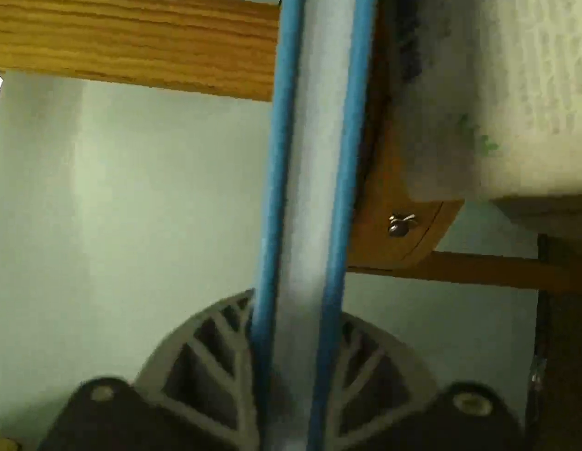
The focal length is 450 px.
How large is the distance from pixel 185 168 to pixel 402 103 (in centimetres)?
74.1

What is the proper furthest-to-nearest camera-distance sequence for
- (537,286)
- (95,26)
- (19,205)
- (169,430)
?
1. (19,205)
2. (537,286)
3. (95,26)
4. (169,430)

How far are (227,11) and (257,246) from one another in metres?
0.48

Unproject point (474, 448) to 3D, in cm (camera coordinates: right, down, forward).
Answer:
(2.9, 3.5, 6.8)

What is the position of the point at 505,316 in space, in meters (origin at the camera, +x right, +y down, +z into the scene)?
(0.467, 0.201, 0.963)

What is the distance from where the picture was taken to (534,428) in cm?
94.1

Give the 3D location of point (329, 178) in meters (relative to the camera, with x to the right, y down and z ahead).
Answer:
(0.008, -0.010, 0.098)

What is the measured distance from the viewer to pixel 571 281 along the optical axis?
0.59 metres

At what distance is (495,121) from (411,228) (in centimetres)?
30.3

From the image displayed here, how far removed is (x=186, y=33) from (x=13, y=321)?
0.63m

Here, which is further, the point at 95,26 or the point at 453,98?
the point at 95,26

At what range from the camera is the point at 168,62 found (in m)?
0.49

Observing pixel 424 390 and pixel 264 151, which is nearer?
pixel 424 390

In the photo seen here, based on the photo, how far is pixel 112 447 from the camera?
0.222ft

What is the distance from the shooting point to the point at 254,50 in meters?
0.49

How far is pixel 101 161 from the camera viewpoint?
83.3 cm

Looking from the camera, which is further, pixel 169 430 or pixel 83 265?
pixel 83 265

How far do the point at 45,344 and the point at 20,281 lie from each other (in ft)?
0.41

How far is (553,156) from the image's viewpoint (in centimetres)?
9.7

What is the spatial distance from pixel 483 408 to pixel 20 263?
0.90m

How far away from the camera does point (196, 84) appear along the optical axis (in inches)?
20.20

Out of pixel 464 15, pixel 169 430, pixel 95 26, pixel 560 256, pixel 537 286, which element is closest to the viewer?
pixel 169 430

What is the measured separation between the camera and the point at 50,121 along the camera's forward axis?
2.696 feet
